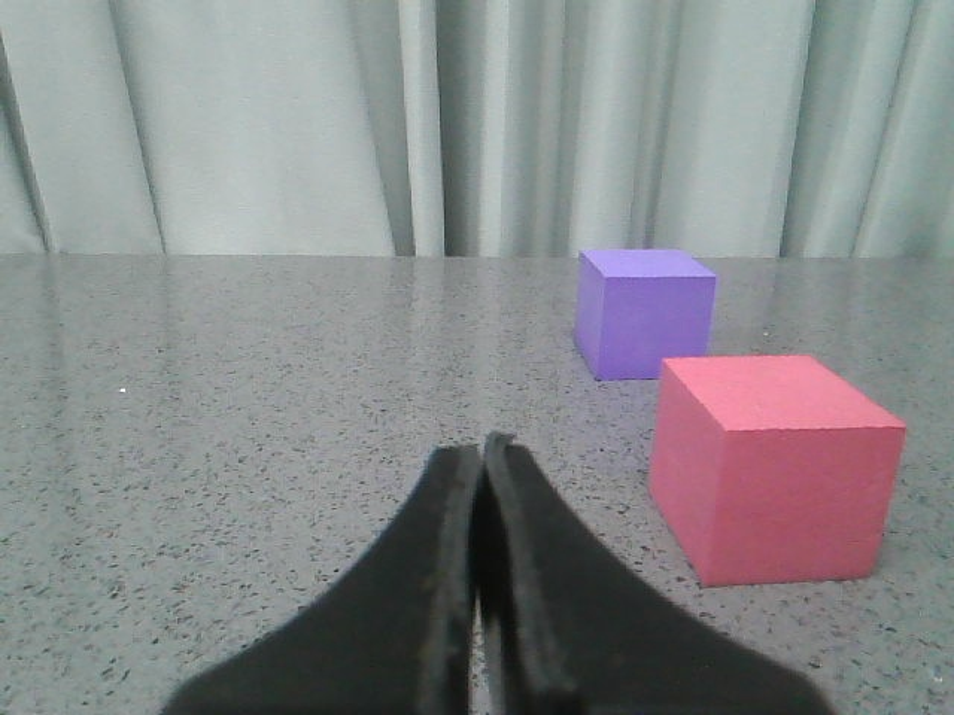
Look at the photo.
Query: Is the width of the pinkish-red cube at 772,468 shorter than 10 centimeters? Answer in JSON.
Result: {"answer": true}
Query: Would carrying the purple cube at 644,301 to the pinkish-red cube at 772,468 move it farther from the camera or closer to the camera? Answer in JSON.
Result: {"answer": "closer"}
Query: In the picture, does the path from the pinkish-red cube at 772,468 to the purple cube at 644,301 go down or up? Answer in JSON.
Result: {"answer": "up"}
